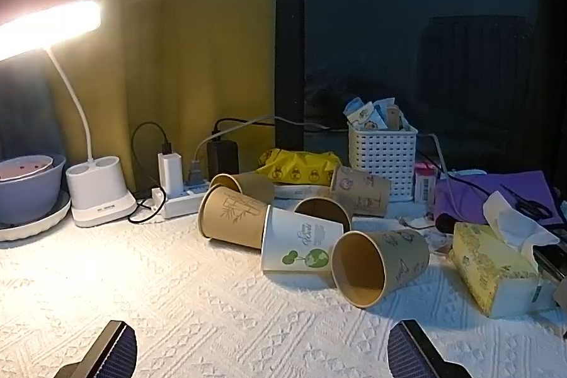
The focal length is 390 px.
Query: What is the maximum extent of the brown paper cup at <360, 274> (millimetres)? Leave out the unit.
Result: 98
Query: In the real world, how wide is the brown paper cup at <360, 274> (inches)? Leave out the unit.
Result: 2.4
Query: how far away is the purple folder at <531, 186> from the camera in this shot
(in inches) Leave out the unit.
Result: 20.1
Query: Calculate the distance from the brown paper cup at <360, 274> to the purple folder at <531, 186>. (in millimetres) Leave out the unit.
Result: 372
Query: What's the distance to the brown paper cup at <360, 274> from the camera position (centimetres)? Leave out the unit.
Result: 38.2
